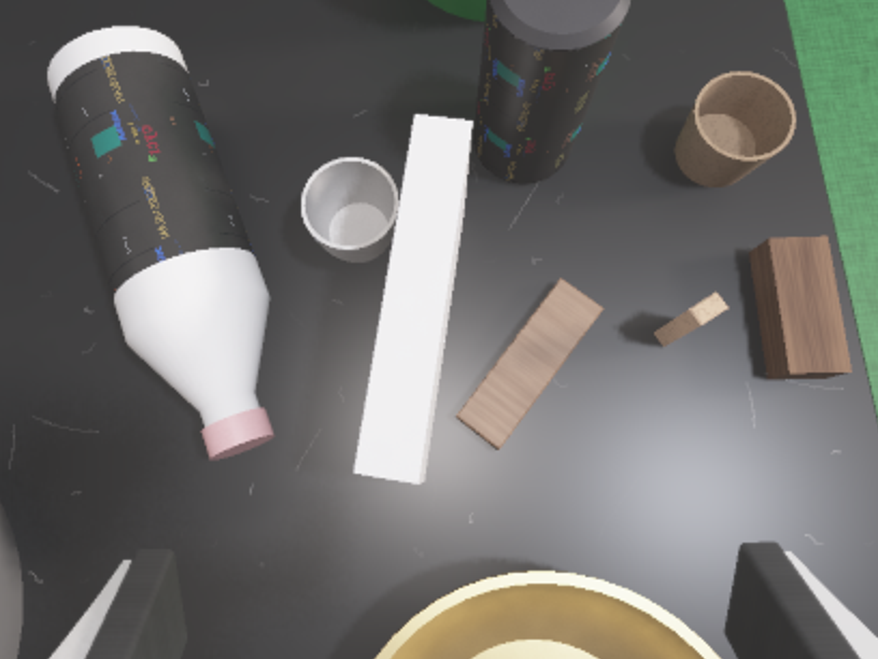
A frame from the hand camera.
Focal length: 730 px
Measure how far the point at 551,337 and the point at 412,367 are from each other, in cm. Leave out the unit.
11.6
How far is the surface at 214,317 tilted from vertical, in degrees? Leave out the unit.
54
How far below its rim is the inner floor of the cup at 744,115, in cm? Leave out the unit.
3.4
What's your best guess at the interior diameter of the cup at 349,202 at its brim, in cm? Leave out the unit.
4.3
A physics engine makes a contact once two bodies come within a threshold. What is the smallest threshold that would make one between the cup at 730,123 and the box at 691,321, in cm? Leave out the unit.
7.0
